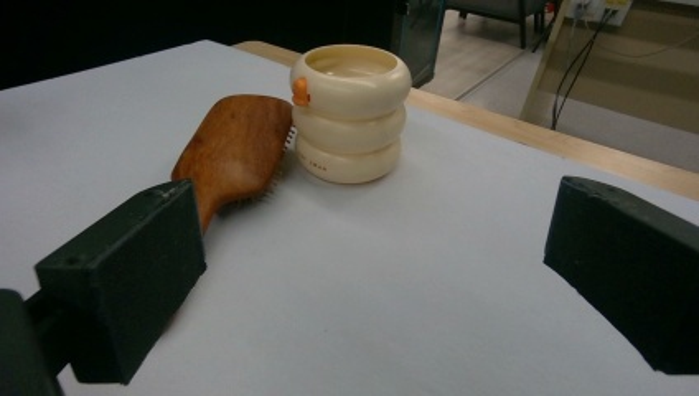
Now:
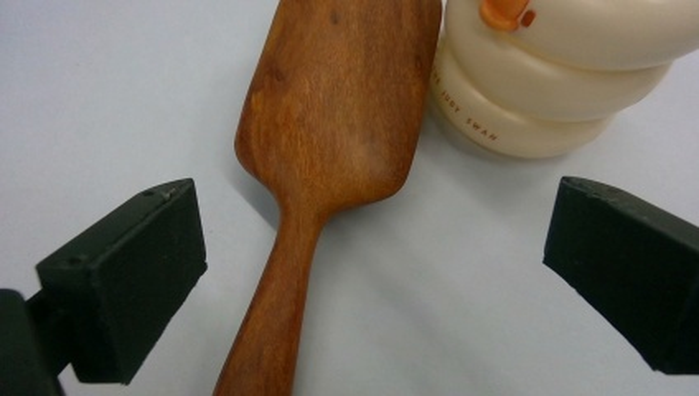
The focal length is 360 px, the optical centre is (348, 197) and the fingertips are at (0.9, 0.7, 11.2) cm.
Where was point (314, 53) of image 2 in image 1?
[219, 130]
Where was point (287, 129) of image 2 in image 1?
[200, 161]
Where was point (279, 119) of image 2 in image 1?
[196, 158]
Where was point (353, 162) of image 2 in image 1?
[234, 173]
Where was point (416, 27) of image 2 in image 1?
[276, 118]
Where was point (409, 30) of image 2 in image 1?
[272, 119]
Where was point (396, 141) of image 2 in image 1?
[260, 164]
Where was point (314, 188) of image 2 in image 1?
[211, 186]
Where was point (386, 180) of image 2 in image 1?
[253, 182]
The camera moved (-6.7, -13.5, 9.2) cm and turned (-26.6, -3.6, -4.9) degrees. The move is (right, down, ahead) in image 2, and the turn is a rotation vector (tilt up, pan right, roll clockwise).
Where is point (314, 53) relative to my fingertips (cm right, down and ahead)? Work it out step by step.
Match in image 1: (219, 130)
Lens distortion: small
Without the rotation = (219, 130) rotated by (26.6, 3.6, 4.9) degrees = (233, -85)
Disparity in y = -85 - 53 = -138 px
Pixels from centre = -85 - 197 = -282 px
Depth = (focal length * move down - pixels from centre * move ahead) / disparity = (360 * (-13.5) - (-282) * 9.2) / (-138) = (-4860 - (-2594.4)) / (-138) = -2265.6 / (-138) = 16.4 cm
Right of the camera = (x - centre x) * depth / focal length = (314 - 348) * 16.4 / 360 = -1.5 cm
Down from the camera = (y - centre y) * depth / focal length = (53 - 197) * 16.4 / 360 = -6.6 cm
Offset = (right, down, depth) - fingertips = (-1.5, -6.6, 16.4) - (0.9, 0.7, 11.2) = (-2.4, -7.3, 5.2) cm
Would the fingertips close on that exact spot? no
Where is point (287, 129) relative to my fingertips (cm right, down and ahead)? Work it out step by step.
Match in image 1: (200, 161)
Lens distortion: small
Without the rotation = (200, 161) rotated by (26.6, 3.6, 4.9) degrees = (214, -42)
Disparity in y = -42 - 129 = -171 px
Pixels from centre = -42 - 197 = -239 px
Depth = (focal length * move down - pixels from centre * move ahead) / disparity = (360 * (-13.5) - (-239) * 9.2) / (-171) = (-4860 - (-2198.8)) / (-171) = -2661.2 / (-171) = 15.6 cm
Right of the camera = (x - centre x) * depth / focal length = (287 - 348) * 15.6 / 360 = -2.6 cm
Down from the camera = (y - centre y) * depth / focal length = (129 - 197) * 15.6 / 360 = -2.9 cm
Offset = (right, down, depth) - fingertips = (-2.6, -2.9, 15.6) - (0.9, 0.7, 11.2) = (-3.5, -3.6, 4.4) cm
Would the fingertips close on that exact spot? no
